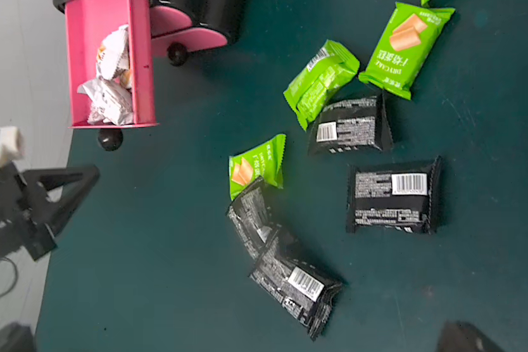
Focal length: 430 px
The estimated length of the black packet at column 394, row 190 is 72 millimeters.
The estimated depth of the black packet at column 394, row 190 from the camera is 338 millimeters.
